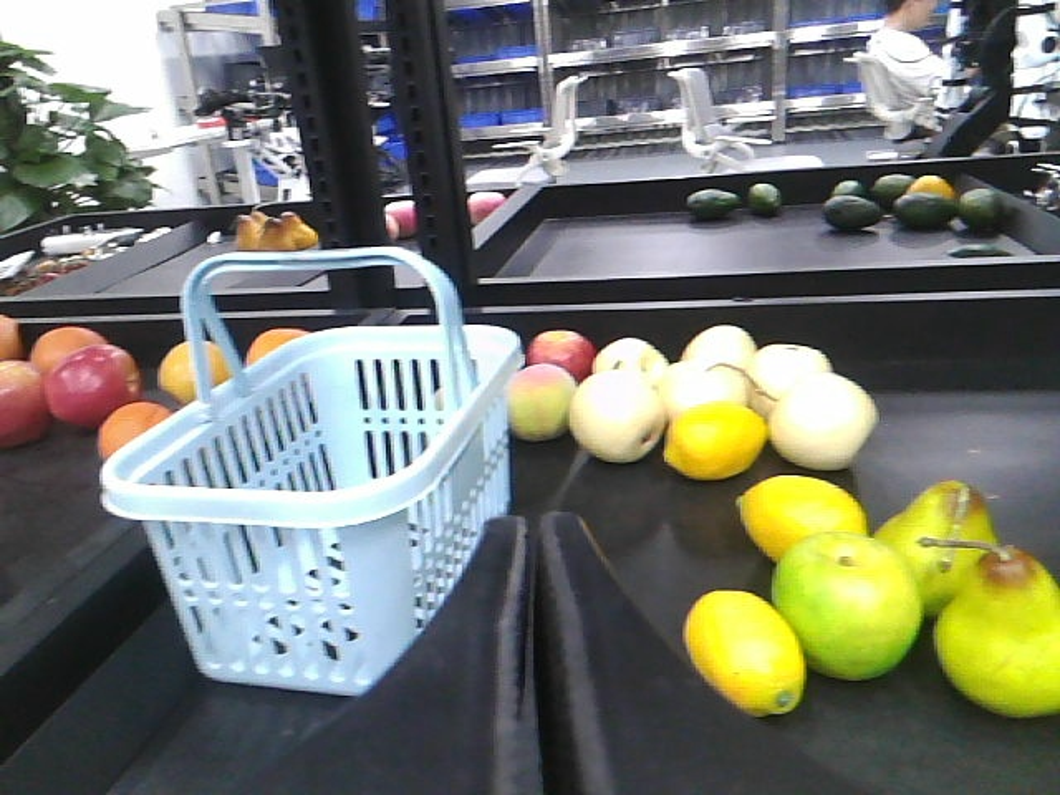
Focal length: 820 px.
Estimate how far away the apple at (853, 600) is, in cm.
45.0
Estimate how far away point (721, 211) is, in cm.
158.6
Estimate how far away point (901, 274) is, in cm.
96.5
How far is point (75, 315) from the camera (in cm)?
125.4
